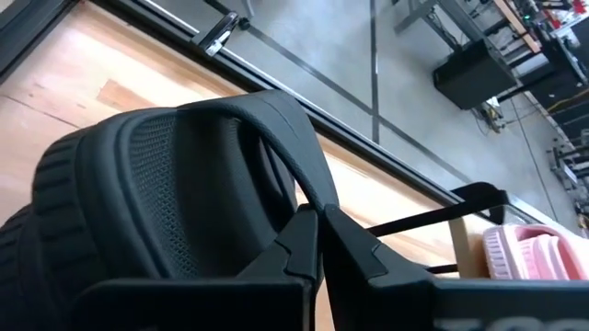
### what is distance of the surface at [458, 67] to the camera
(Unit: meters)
3.476 m

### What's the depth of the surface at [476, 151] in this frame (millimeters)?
3426 mm

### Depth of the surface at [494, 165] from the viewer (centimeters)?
359.1 cm

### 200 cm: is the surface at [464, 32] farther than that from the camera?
yes

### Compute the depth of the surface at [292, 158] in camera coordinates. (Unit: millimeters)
106 mm

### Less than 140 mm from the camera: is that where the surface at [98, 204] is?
yes

